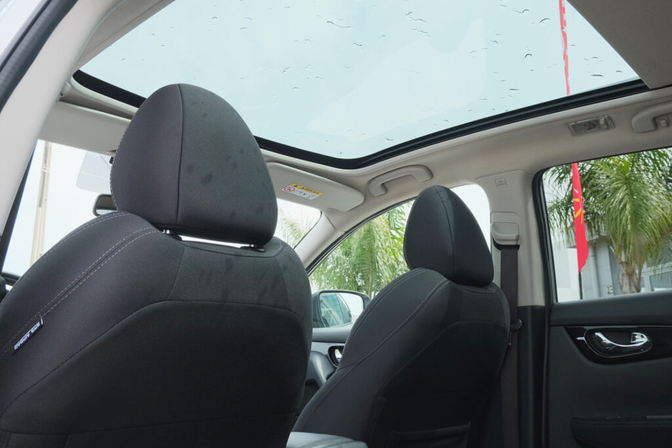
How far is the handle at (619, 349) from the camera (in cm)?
149.8
